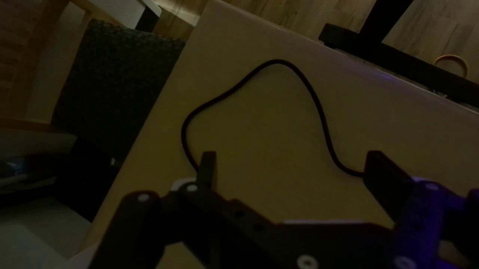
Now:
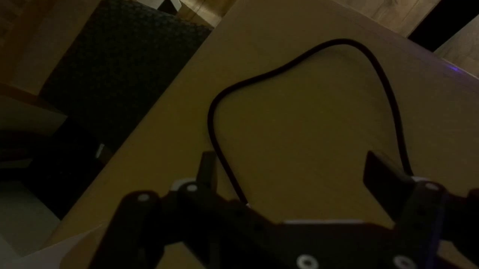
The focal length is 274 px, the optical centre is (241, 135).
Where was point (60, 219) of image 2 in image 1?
[91, 222]
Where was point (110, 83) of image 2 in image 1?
[108, 104]
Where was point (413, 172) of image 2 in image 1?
[342, 157]
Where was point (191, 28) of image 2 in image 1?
[168, 44]
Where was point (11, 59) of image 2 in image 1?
[21, 98]
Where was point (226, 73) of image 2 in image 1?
[191, 99]
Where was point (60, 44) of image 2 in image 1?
[59, 76]
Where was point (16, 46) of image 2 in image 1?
[23, 86]
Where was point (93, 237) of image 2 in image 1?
hidden
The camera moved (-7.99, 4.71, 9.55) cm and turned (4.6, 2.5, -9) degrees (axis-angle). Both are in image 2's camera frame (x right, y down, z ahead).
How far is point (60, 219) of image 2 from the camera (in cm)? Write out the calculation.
Match in image 1: (91, 222)
Lens distortion: small
With the camera's turn undone = (91, 222) rotated by (-4.6, -2.5, 9) degrees = (57, 222)
Disparity in x = 57 - 60 = -3 px, too small to triangulate
Depth: about 108.3 cm
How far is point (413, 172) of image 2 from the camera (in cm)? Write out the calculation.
Match in image 1: (342, 157)
Lens distortion: small
With the camera's turn undone = (342, 157) rotated by (-4.6, -2.5, 9) degrees = (323, 193)
Disparity in x = 323 - 413 = -90 px
Pixels from centre = 323 - 241 = 82 px
Depth = (focal length * move right - pixels from centre * move ahead) / disparity = (274 * (-7.99) - 82 * 9.55) / (-90) = (-2189.26 - 783.1) / (-90) = -2972.36 / (-90) = 33.0 cm
